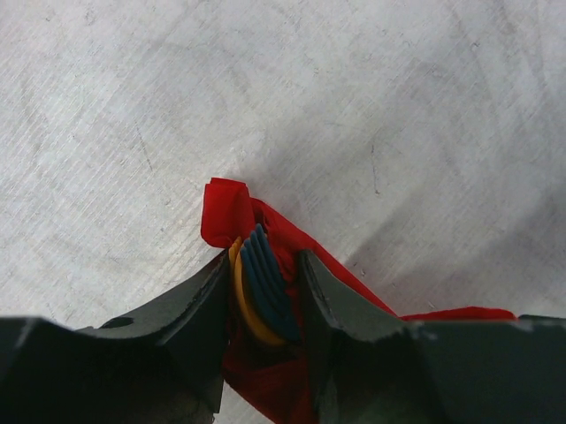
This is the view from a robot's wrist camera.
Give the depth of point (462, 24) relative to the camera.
0.148 metres.

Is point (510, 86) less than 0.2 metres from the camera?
Yes.

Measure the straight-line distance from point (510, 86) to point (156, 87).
0.154 metres.

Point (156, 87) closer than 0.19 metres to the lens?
Yes.

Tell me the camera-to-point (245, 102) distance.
0.148 metres.

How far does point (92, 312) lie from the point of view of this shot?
0.154 metres.

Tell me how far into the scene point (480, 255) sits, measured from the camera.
0.156 metres.

